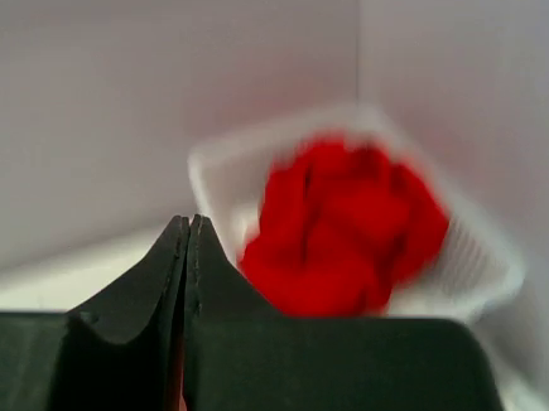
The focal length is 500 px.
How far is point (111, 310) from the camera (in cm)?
7.8
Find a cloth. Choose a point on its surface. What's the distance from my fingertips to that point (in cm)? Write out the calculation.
Where the fingertips would meet: at (191, 230), depth ~ 14.9 cm
Cloth: at (354, 225), depth ~ 53.3 cm
Forward = object depth - fingertip depth = 53.3 - 14.9 = 38.4 cm
Right of the fingertips ~ 15.9 cm
Down from the fingertips ~ 3.7 cm
Distance = sqrt(forward**2 + right**2 + down**2) = sqrt(38.4**2 + 15.9**2 + 3.7**2) = 41.7 cm
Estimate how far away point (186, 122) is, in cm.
64.8
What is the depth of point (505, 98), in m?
0.432
